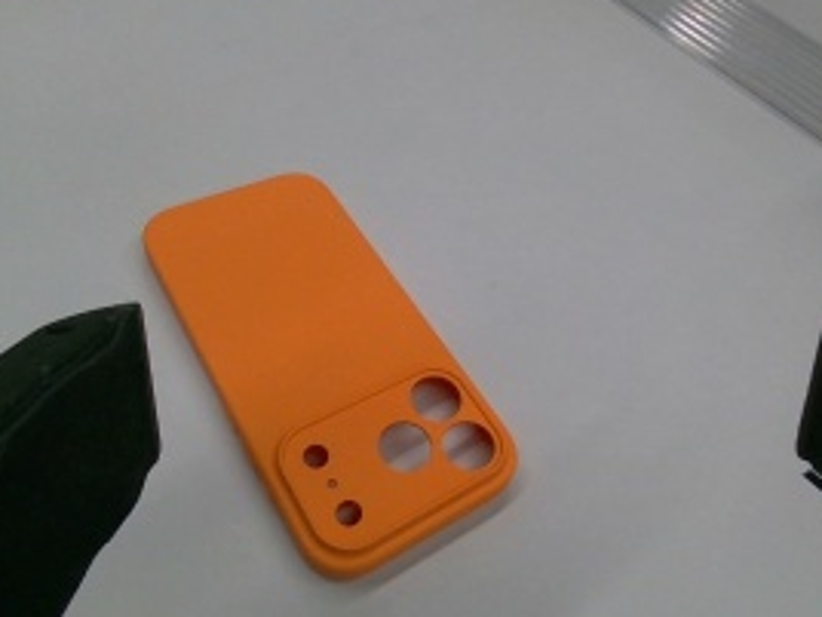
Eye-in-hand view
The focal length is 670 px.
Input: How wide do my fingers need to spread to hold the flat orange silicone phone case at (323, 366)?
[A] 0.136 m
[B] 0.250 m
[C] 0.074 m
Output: C
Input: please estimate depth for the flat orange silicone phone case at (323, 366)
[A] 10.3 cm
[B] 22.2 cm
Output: B
